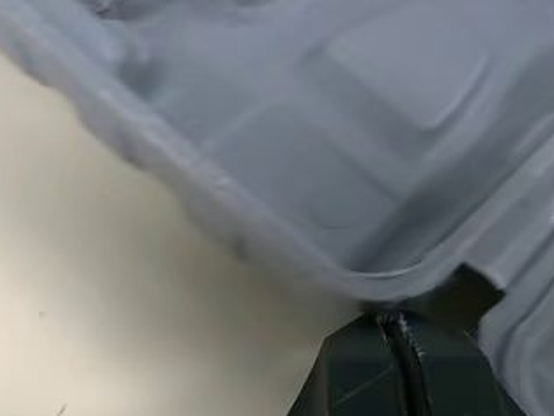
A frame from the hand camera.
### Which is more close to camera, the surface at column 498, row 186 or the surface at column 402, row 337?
surface at column 402, row 337

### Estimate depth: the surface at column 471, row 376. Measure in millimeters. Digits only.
70

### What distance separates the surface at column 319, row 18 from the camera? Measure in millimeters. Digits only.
128

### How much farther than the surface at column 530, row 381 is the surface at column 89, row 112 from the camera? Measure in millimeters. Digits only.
22

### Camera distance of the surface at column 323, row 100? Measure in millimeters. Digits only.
120

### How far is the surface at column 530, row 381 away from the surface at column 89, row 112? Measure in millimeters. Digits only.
79

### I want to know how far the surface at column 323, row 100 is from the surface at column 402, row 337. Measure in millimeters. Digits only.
52

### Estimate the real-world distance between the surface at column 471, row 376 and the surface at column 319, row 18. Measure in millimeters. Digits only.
79

